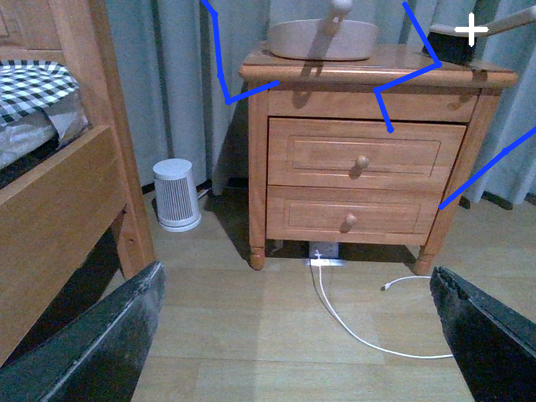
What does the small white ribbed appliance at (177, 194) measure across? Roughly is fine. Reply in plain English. Measured across, the small white ribbed appliance at (177, 194) comes to 12 cm.
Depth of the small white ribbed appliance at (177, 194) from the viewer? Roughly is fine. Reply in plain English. From where the picture was taken, the small white ribbed appliance at (177, 194) is about 97 cm away.
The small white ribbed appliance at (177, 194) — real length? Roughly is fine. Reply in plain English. In real life, the small white ribbed appliance at (177, 194) is about 22 cm long.
